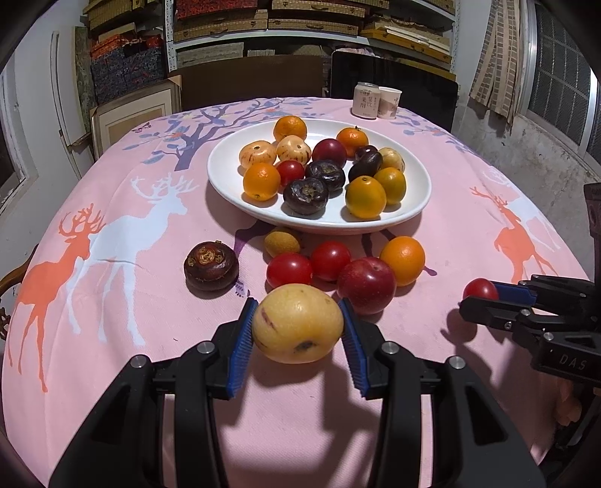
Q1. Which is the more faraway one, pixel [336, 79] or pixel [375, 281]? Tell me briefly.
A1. Pixel [336, 79] is more distant.

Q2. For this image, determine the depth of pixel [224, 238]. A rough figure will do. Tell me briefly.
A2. I'd say 20 cm.

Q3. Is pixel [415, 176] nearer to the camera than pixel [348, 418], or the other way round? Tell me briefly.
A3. The closer one is pixel [348, 418].

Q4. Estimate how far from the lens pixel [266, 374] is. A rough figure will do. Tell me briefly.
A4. Pixel [266, 374] sits about 12 cm away.

